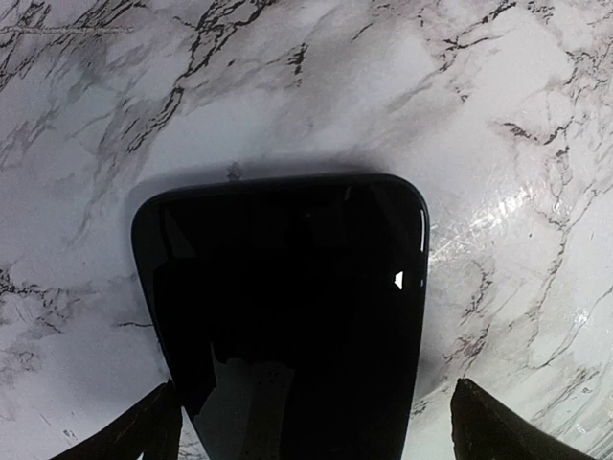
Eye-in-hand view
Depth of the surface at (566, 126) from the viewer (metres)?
Roughly 0.077 m from the viewpoint.
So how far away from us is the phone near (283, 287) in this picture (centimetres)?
Its depth is about 7.7 cm.
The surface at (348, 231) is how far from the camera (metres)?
About 0.074 m from the camera.
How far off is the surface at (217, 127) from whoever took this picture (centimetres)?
7.3 cm from the camera.
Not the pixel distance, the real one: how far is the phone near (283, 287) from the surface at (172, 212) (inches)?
The distance is about 1.2 in.
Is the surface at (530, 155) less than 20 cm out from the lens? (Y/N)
Y
